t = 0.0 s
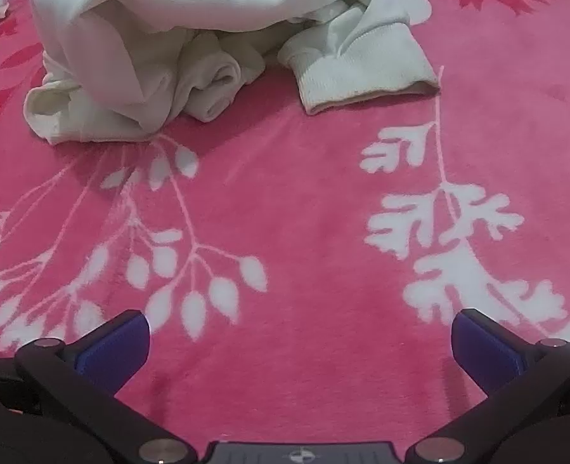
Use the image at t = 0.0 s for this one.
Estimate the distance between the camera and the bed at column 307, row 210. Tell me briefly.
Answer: 8.6 inches, roughly.
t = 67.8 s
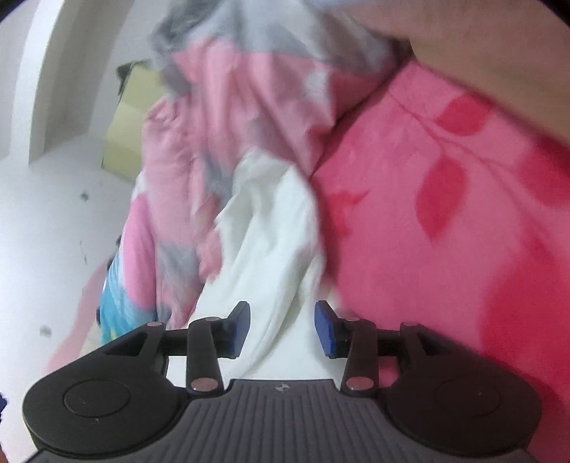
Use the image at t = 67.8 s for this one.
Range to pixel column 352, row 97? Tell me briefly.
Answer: Somewhere near 10.5 inches.
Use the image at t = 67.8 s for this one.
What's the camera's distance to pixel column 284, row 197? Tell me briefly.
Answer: Somewhere near 11.5 inches.
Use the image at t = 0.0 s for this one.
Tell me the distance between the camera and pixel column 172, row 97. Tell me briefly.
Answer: Its depth is about 9.9 inches.
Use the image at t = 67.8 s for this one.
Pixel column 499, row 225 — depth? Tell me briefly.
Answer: Somewhere near 3.7 inches.
